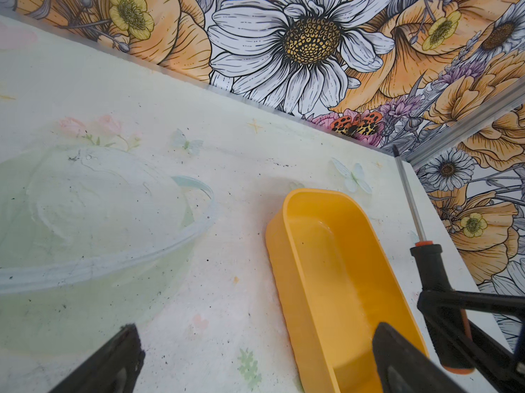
Say whether the arm needs to shift left or right to align with the yellow-orange plastic bin seen at 338,286.
Answer:
right
State the lateral offset of the screwdriver seen at 425,251 with respect to the gripper tips.
Answer:
right by 156 mm
If the gripper moves 400 mm in the direction it points, is it still short of the yellow-orange plastic bin seen at 338,286, or not? Answer yes or no.
Answer:
no
